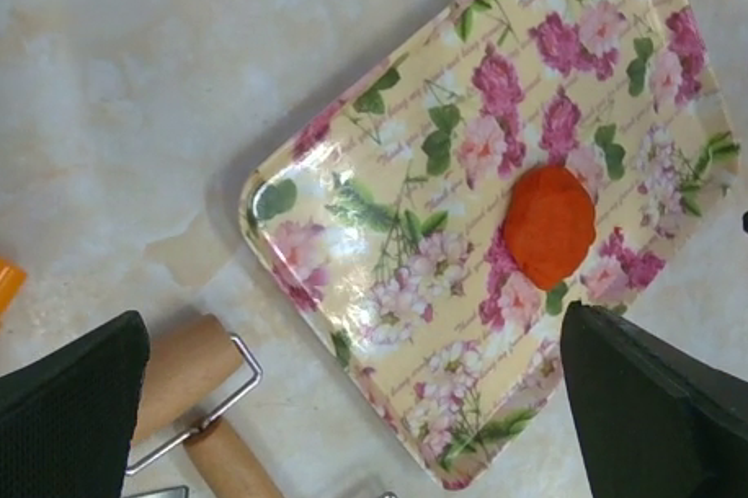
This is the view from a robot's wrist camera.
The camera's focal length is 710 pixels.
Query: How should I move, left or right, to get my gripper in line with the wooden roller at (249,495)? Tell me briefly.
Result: From what I can see, left.
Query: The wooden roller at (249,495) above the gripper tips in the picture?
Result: No.
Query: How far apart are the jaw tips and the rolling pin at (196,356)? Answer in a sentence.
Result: Distance is 0.154 meters.
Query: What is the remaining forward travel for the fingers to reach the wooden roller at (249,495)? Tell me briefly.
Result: Approx. 0.029 meters.
